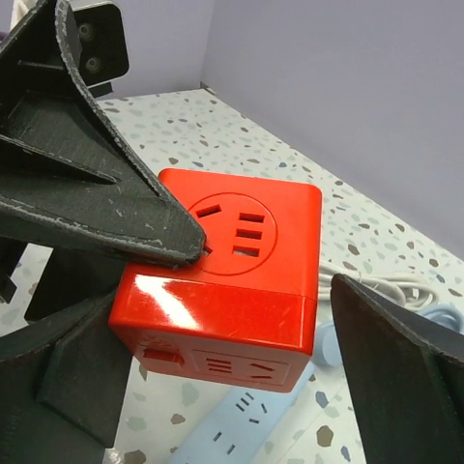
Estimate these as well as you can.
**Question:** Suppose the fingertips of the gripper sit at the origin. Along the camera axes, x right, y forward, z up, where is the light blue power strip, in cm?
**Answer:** [-0.5, 12.5, -12.5]

